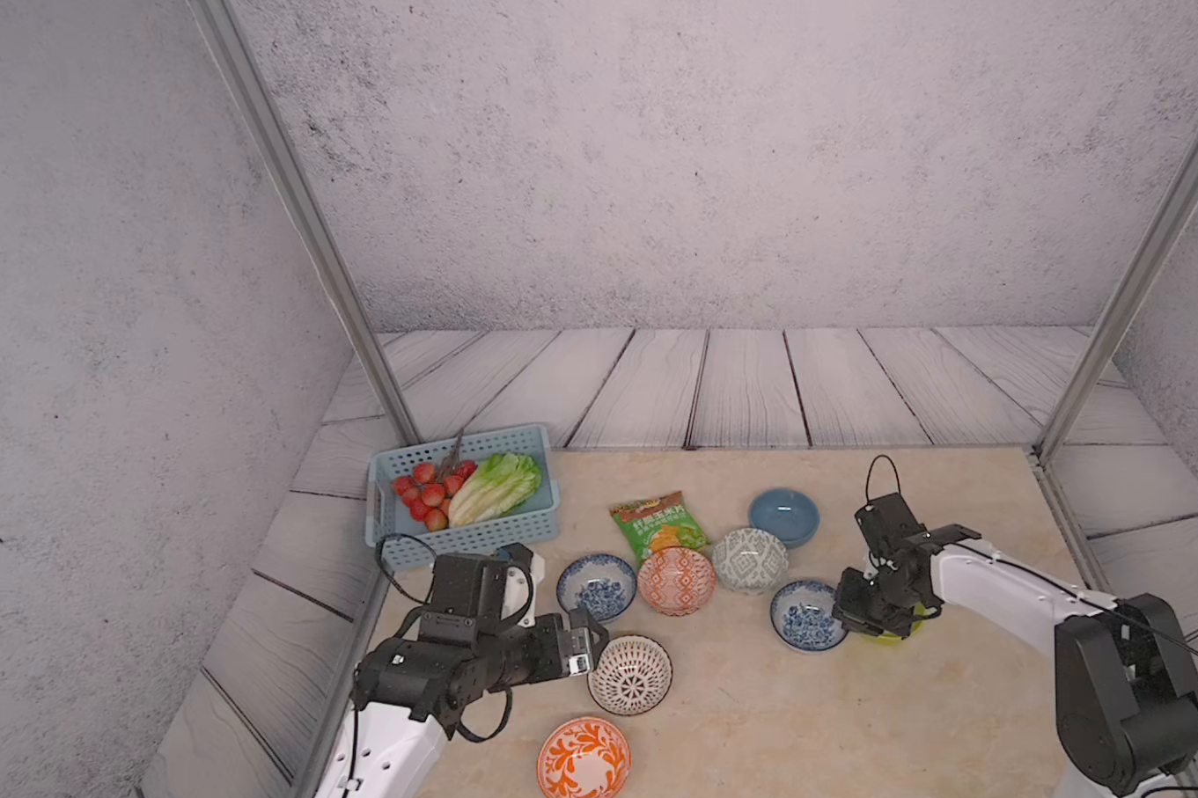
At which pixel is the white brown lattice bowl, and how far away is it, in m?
(630, 677), 0.930 m
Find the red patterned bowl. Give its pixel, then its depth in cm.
(673, 580), 103.7 cm
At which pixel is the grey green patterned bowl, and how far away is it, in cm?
(750, 560), 106.3 cm
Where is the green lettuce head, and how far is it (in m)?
(503, 482), 1.106 m
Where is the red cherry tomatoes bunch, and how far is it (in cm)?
(427, 493), 112.3 cm
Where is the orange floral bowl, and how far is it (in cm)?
(583, 764), 85.4 cm
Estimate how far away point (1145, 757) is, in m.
0.486
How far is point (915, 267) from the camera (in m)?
1.001
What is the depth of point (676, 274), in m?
1.011
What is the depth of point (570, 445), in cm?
127.0
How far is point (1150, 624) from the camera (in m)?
0.504
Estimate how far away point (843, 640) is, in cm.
93.1
